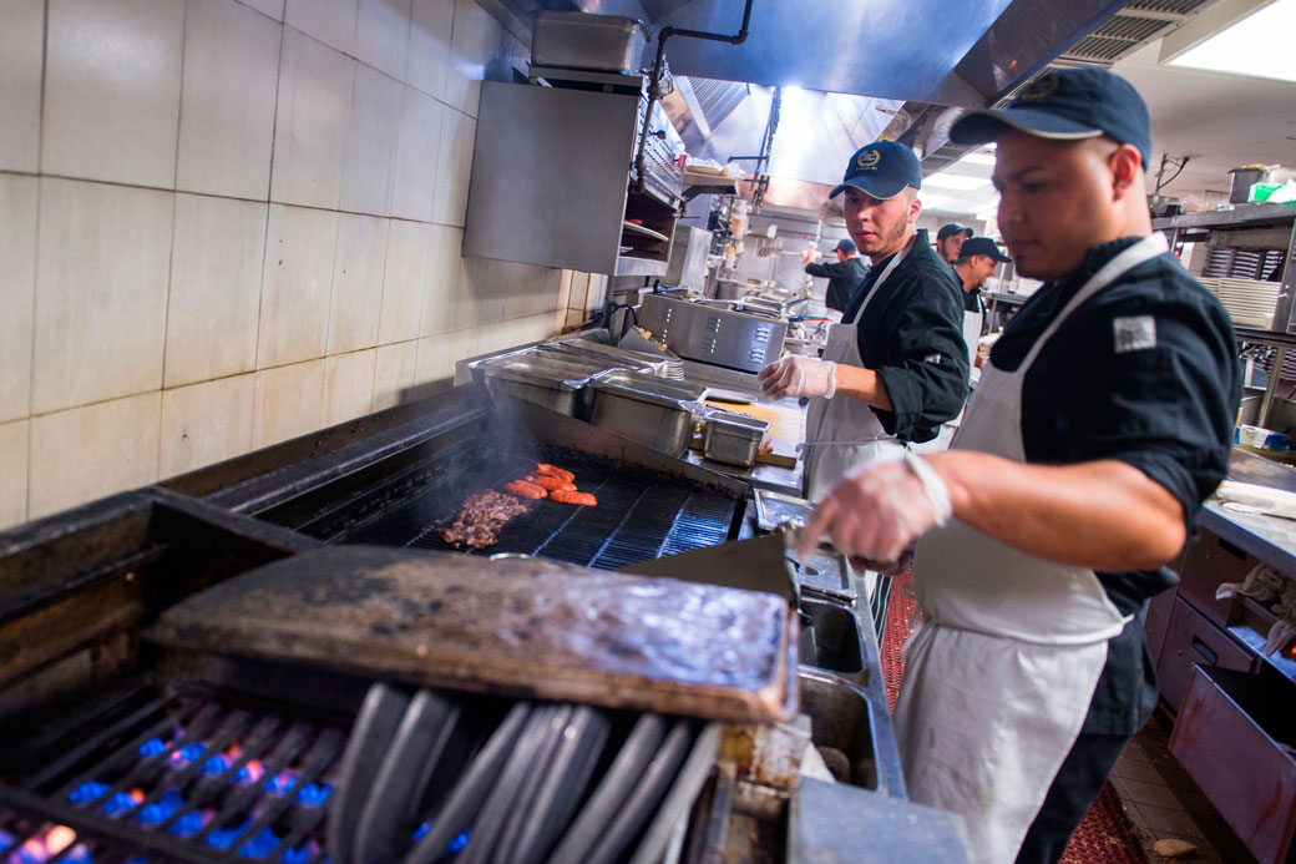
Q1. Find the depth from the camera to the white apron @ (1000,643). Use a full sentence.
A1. Seen from the camera, the white apron @ (1000,643) lies at a depth of 135.2 cm.

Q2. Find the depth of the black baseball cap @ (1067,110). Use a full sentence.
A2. Seen from the camera, the black baseball cap @ (1067,110) lies at a depth of 114.9 cm.

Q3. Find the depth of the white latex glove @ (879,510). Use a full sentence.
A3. Seen from the camera, the white latex glove @ (879,510) lies at a depth of 95.8 cm.

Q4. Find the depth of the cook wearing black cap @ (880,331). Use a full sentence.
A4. Seen from the camera, the cook wearing black cap @ (880,331) lies at a depth of 229.2 cm.

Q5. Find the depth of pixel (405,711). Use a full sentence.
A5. Seen from the camera, pixel (405,711) lies at a depth of 81.2 cm.

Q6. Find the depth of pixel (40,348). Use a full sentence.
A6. Seen from the camera, pixel (40,348) lies at a depth of 127.2 cm.

